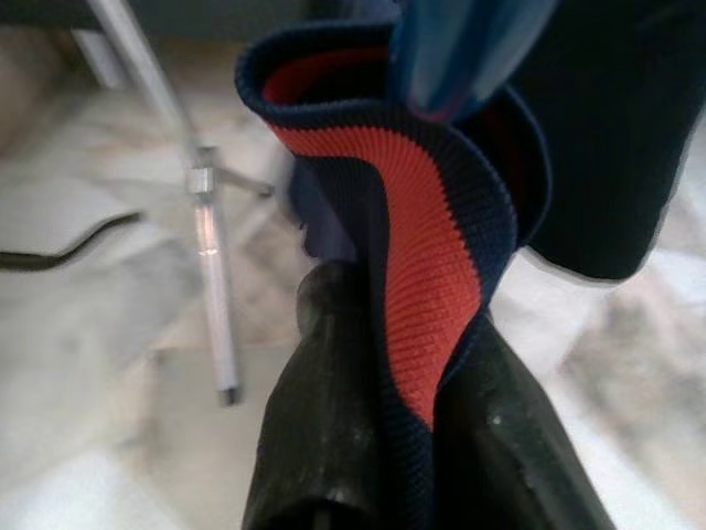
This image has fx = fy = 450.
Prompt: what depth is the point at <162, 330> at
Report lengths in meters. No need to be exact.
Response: 0.79 meters, roughly.

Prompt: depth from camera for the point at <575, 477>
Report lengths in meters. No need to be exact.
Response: Roughly 0.05 meters.

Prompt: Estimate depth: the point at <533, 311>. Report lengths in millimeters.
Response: I'd estimate 861 millimeters.

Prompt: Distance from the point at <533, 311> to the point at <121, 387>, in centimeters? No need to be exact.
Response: 75 centimeters or so.

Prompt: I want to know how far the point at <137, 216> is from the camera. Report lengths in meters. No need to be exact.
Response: Close to 0.89 meters.

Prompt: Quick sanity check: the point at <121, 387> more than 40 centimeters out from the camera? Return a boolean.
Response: True

